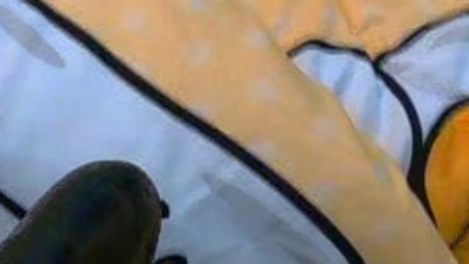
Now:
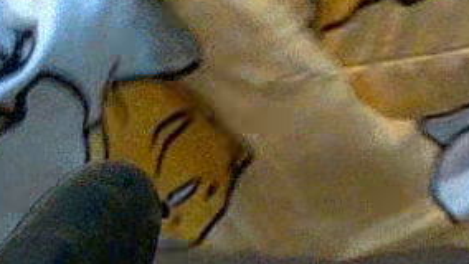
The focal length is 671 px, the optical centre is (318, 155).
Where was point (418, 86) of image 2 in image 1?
out of view
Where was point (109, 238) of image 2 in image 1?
on the gripper
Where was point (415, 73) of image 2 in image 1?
out of view
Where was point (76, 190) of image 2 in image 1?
on the gripper
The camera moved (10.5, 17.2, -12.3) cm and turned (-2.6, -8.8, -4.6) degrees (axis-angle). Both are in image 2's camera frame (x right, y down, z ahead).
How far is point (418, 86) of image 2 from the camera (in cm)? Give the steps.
In image 1: out of view, so can't triangulate
Estimated depth ≈ 51.7 cm
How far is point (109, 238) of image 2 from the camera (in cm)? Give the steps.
In image 1: it moves with the camera, so can't triangulate
Estimated depth ≈ 8.4 cm
